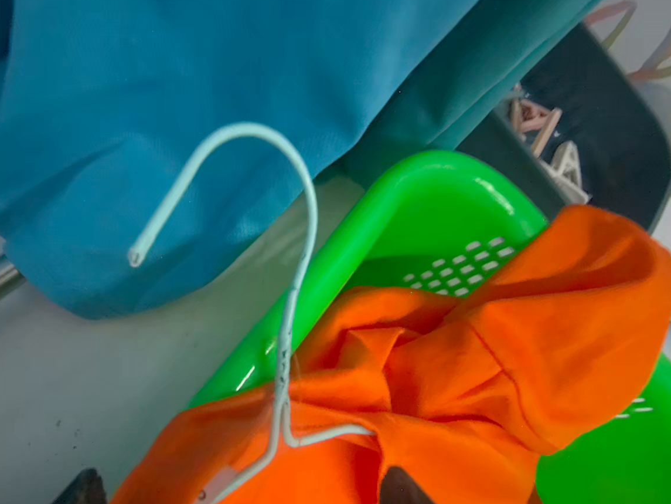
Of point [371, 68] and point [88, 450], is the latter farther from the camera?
Yes.
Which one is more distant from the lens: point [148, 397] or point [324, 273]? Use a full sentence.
Measured from the camera, the farther of point [148, 397] and point [324, 273] is point [148, 397].
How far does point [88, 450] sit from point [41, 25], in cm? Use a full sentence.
Measured in 3D, the distance from point [41, 25] to point [88, 450] is 18.1 cm.
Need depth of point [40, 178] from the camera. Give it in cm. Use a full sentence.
The camera depth at point [40, 178] is 16.5 cm.
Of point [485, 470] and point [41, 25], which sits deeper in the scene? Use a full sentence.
From the camera's viewpoint, the farther of point [485, 470] and point [41, 25] is point [485, 470].
